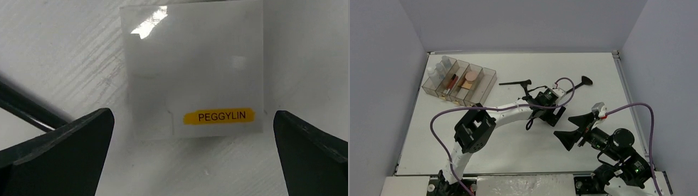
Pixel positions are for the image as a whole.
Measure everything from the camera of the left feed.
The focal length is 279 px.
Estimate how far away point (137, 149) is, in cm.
17.4
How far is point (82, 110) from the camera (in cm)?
16.7
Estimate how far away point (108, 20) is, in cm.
15.5
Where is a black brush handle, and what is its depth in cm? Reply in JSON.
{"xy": [14, 104], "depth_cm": 15.7}
